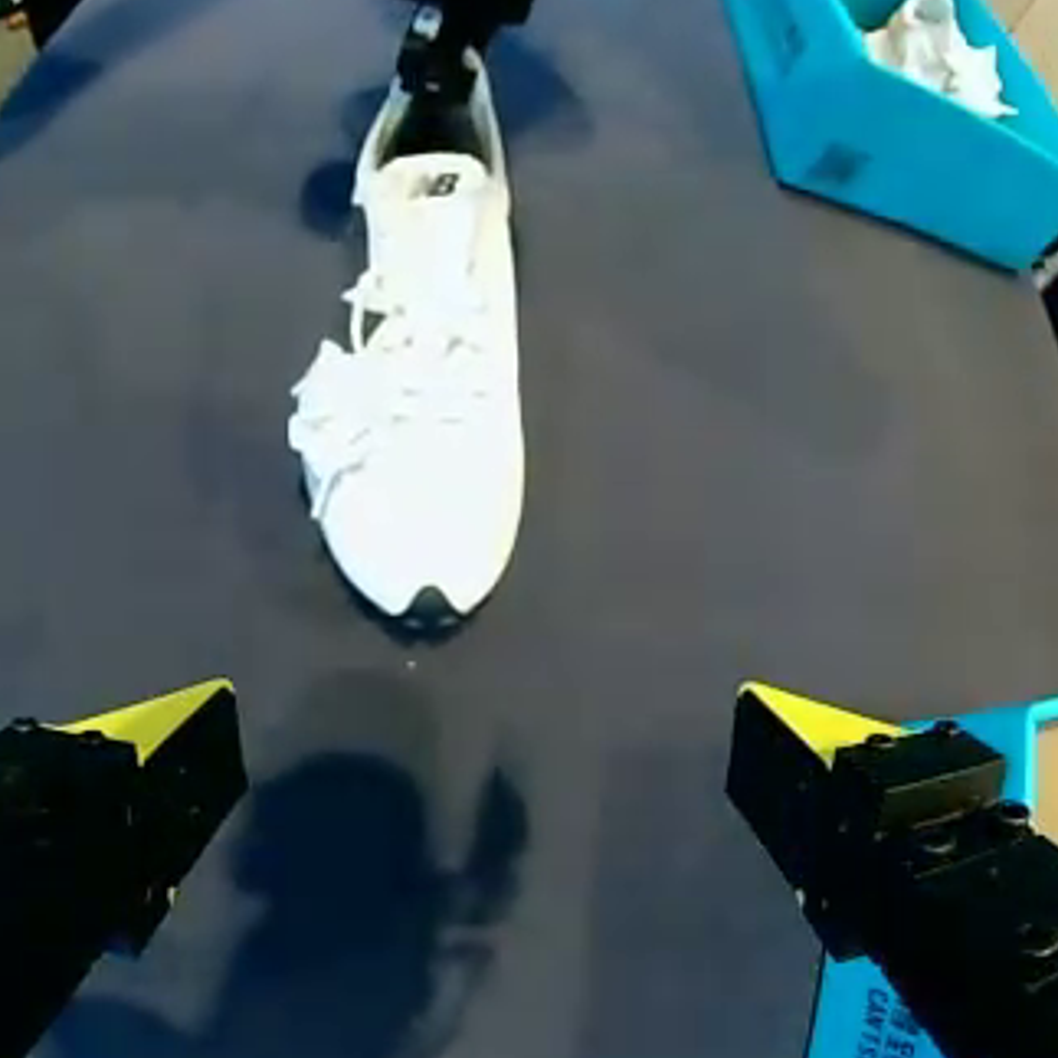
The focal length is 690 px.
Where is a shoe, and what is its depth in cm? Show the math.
Position in the image: (411, 417)
Edges: (315, 358), (514, 347)
Size in the image = sqrt((514 - 315)^2 + (358 - 347)^2) = 199 px
Actual size: about 9.5 cm
Distance from the camera = focal length * actual size / size in the image = 690 * 9.5 / 199 = 32.9 cm
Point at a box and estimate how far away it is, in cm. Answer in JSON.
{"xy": [853, 132], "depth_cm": 42.8}
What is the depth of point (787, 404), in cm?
40.9
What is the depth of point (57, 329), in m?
0.352
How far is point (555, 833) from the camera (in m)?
0.295
